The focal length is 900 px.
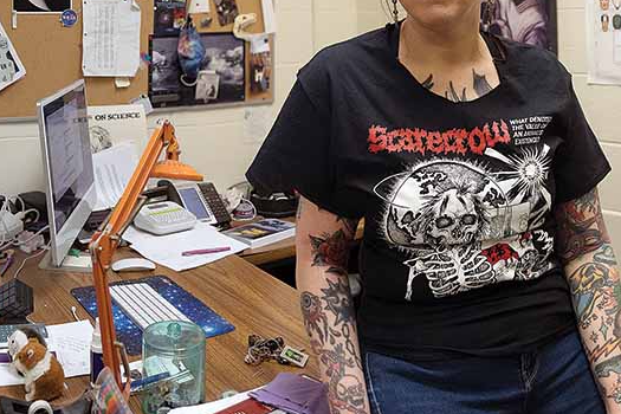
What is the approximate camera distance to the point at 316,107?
1.38 metres

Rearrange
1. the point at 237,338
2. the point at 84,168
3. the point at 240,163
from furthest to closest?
the point at 240,163
the point at 84,168
the point at 237,338

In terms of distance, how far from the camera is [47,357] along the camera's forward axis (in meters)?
1.53

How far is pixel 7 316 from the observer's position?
1.91 meters

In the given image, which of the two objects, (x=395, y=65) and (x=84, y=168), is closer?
(x=395, y=65)

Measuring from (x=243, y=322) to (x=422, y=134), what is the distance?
0.73 m

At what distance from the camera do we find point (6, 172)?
2.83 metres

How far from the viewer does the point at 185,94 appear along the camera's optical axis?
309 cm

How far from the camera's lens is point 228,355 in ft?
5.63

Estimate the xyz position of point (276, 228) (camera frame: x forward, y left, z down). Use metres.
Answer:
(2.77, 0.11, 0.07)

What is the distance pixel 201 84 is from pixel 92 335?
5.32 feet

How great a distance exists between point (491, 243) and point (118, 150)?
5.75 feet

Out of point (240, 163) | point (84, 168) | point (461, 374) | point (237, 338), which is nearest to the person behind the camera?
point (461, 374)

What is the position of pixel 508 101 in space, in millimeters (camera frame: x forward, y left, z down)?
(1422, -308, -166)

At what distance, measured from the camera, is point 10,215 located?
2520 millimetres

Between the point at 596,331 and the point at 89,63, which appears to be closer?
the point at 596,331

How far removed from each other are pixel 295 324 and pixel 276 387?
1.32ft

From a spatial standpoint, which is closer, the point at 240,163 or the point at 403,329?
the point at 403,329

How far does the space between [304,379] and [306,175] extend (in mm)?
372

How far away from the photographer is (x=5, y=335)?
1.75m

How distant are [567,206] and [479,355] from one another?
1.07ft

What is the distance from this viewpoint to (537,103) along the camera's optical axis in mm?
1440

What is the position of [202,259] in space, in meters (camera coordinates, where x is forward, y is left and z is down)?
(2.41, 0.29, 0.14)
